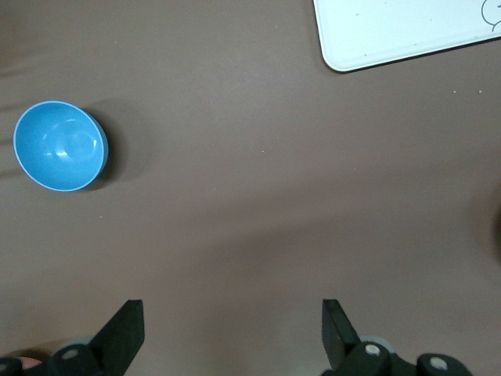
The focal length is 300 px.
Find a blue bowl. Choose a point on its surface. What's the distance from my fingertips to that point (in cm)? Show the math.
Where the fingertips would meet: at (233, 306), depth ≈ 16.4 cm
Blue bowl: at (59, 142), depth ≈ 48.4 cm
Forward = object depth − fingertip depth = 48.4 − 16.4 = 32.0 cm
Right of the fingertips ≈ -30.0 cm
Down from the fingertips ≈ -14.0 cm
Distance = √(forward² + right² + down²) = √(32.0² + (-30.0)² + (-14.0)²) = 46.0 cm
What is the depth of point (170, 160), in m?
0.51
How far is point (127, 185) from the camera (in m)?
0.51
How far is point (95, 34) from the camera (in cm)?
46.8
